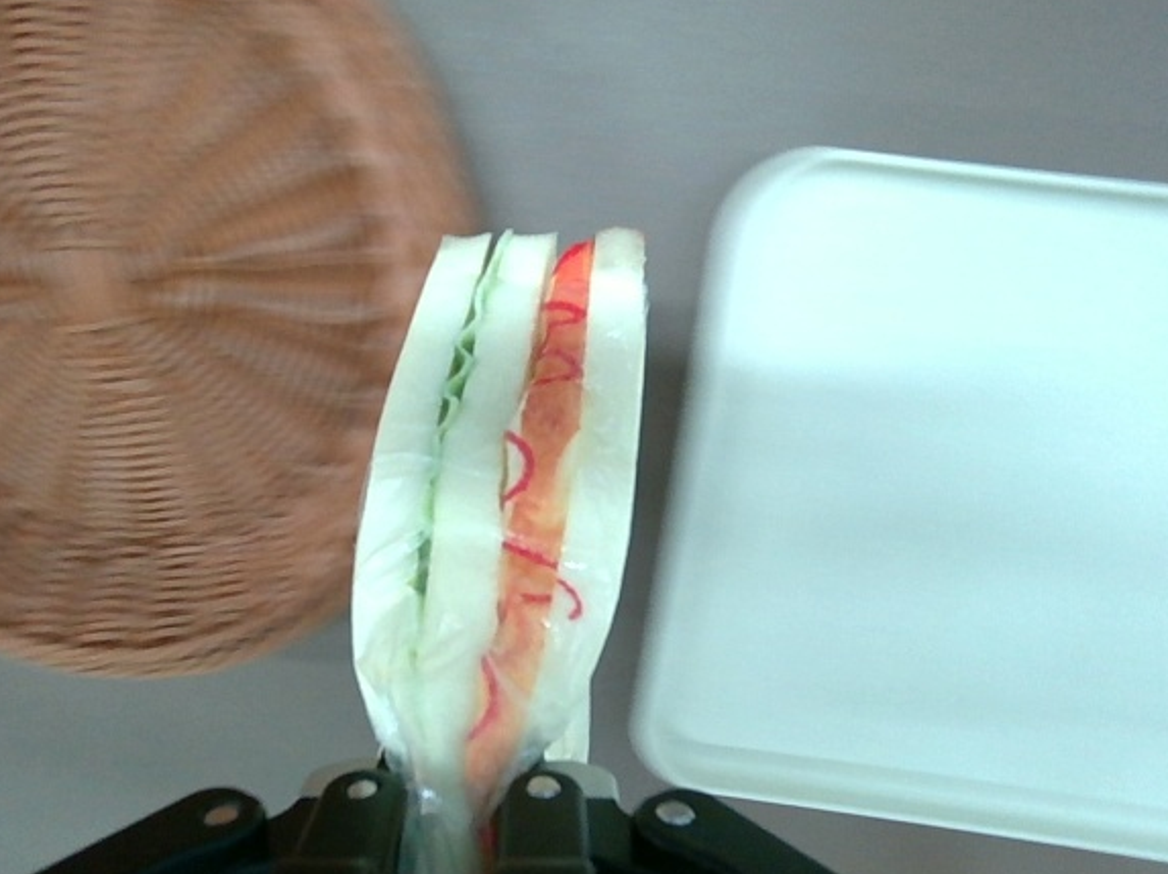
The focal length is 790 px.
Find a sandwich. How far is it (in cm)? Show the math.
Location: (500, 526)
Endpoints: (356, 574), (615, 601)
Apparent span = sqrt((615 - 356)**2 + (601 - 574)**2) = 260 px
True span ~ 4.4 cm
Depth = focal length * true span / apparent span = 790 * 4.4 / 260 = 13.4 cm
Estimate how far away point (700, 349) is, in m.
0.297
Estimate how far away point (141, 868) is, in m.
0.097
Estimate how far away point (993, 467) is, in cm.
30.0
